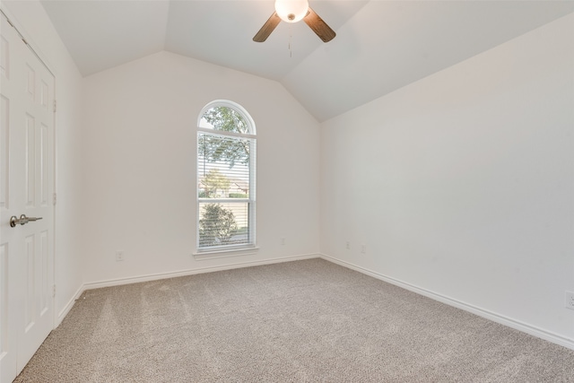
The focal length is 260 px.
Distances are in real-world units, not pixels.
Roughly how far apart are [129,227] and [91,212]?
0.42 m

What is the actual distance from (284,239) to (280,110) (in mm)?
2099

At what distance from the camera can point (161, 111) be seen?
341 cm

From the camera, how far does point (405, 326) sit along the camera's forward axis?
7.35 feet

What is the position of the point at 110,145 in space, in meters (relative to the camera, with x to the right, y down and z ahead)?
(-2.08, -0.54, 3.13)

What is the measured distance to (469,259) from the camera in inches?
100

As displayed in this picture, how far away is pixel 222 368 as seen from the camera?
1.69 meters

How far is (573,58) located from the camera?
6.28ft

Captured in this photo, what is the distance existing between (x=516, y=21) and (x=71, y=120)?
158 inches

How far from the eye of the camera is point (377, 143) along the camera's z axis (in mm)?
3562

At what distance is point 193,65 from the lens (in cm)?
360

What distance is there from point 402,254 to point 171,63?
3.80 m

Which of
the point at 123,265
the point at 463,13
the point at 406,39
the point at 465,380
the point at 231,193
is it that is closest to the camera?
the point at 465,380

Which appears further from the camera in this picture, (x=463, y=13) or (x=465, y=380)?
(x=463, y=13)

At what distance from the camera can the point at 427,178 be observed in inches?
115

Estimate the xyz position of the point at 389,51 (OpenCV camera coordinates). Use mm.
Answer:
(1117, -1522, 2879)

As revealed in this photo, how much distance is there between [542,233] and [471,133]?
3.36 ft

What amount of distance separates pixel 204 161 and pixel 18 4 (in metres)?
2.34

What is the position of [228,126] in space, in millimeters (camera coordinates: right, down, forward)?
(-877, -964, 3949)

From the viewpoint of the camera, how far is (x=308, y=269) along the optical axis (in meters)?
3.90

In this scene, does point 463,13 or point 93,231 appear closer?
point 463,13

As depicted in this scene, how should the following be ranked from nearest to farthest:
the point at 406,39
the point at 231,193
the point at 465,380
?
the point at 465,380, the point at 406,39, the point at 231,193
